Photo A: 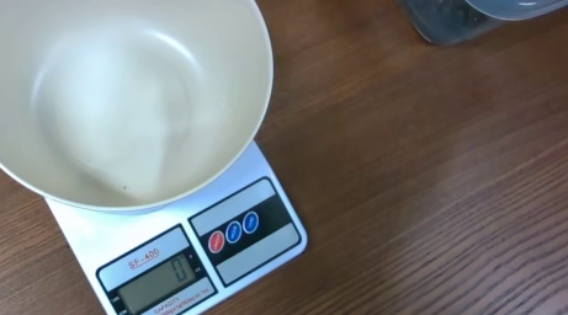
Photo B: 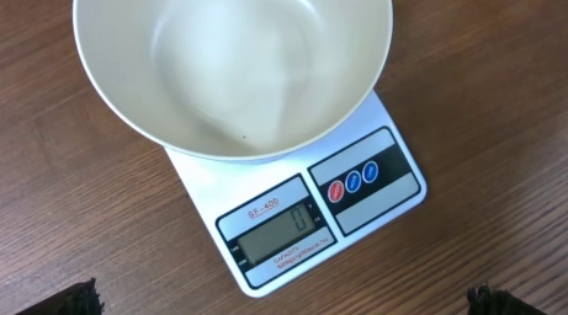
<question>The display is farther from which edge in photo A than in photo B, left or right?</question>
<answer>Right</answer>
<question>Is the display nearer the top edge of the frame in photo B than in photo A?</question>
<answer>Yes</answer>
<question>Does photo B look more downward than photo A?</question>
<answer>Yes</answer>
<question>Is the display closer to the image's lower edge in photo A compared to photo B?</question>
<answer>Yes</answer>
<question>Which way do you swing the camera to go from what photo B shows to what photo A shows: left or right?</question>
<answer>Right</answer>
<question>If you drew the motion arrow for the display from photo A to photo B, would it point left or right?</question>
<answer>Right</answer>
